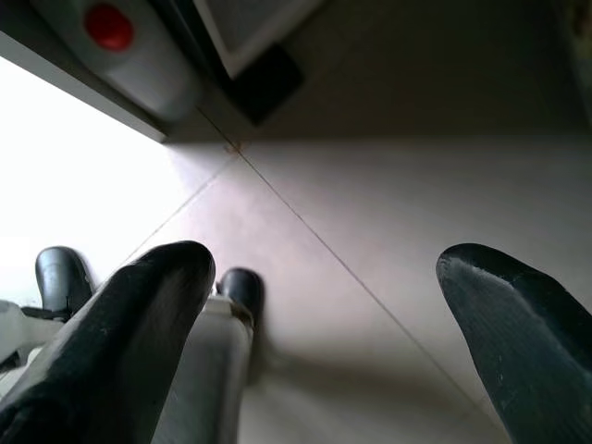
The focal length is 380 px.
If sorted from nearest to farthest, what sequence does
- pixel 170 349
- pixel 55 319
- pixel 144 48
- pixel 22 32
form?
pixel 170 349
pixel 22 32
pixel 144 48
pixel 55 319

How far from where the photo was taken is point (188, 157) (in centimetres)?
62.2

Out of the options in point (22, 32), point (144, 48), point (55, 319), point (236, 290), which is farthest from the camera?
point (236, 290)

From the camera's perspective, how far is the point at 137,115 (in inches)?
20.22

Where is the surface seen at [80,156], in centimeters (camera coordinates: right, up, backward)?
(-36.3, 10.4, -62.4)

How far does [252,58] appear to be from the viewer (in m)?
0.56

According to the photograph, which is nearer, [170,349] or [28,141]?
[170,349]

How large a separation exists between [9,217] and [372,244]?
61.3 cm

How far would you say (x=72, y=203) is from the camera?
62.4 centimetres

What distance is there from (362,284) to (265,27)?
1.377 feet

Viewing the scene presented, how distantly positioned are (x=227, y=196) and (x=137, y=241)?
0.556 ft

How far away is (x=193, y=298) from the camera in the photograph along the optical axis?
91mm

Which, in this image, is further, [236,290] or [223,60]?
[236,290]

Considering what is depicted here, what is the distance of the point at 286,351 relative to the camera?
622 millimetres

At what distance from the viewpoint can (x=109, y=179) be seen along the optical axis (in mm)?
624

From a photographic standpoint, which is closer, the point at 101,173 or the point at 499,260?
the point at 499,260

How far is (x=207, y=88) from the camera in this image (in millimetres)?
607

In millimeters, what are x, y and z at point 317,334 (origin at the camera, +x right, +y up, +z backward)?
(37, -194, -622)

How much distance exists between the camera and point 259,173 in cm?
62.2

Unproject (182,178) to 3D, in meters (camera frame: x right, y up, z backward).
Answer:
(-0.189, 0.068, -0.623)

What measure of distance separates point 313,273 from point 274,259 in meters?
0.07

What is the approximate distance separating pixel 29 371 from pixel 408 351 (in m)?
0.65

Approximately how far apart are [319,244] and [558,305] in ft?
1.83
